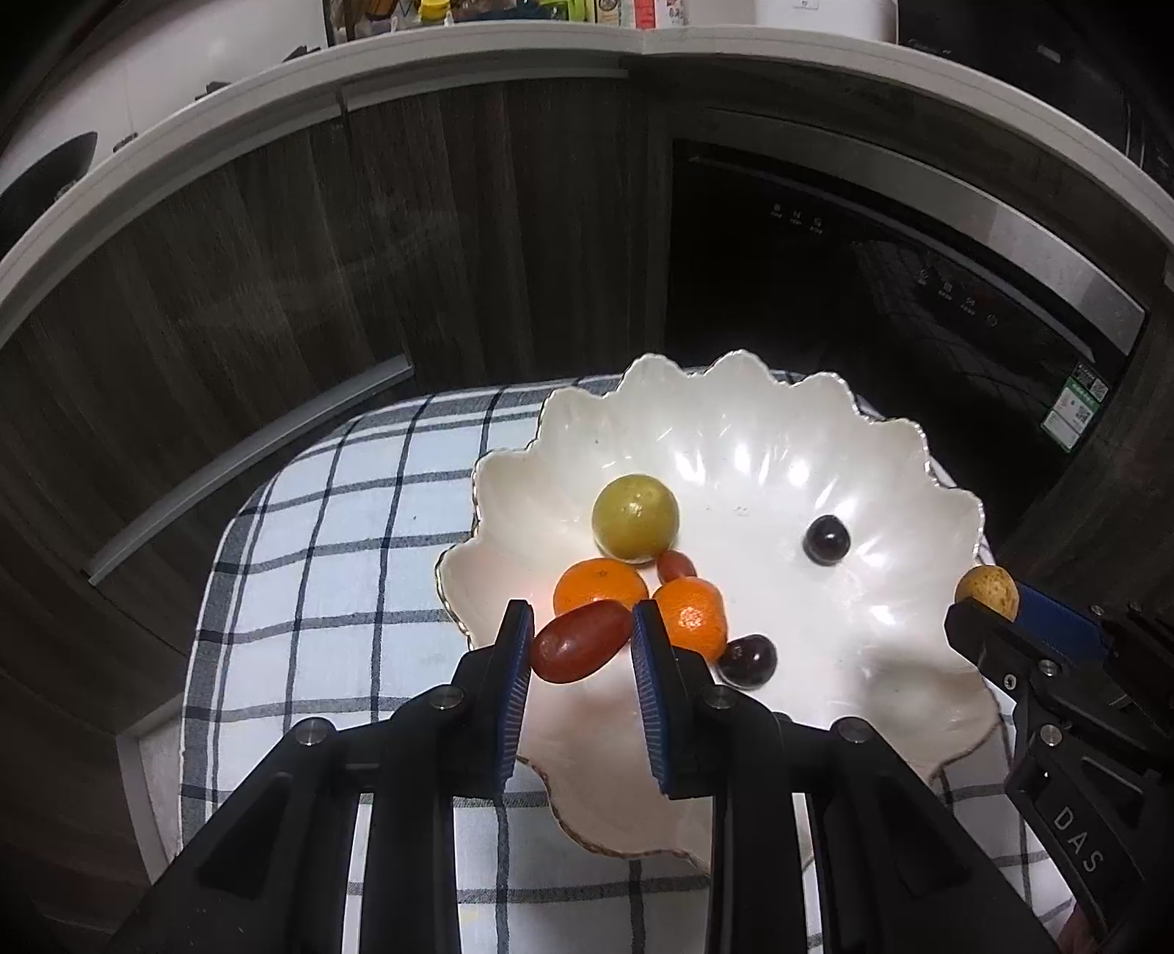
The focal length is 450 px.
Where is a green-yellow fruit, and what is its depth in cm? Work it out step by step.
Position in the image: (635, 528)
Opposite edges: (591, 519), (679, 519)
Apparent size = 679 − 591 = 88 px
Real size ≈ 4.6 cm
Distance = focal length × real size / apparent size = 450 × 4.6 / 88 = 23.5 cm
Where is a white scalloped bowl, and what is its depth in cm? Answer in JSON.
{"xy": [770, 454], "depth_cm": 27.5}
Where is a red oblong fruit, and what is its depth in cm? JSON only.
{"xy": [580, 641], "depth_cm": 11.1}
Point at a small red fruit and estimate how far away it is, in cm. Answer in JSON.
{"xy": [676, 565], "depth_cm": 23.1}
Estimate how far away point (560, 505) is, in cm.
25.5
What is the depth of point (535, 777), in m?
0.188
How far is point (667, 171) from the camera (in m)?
0.497
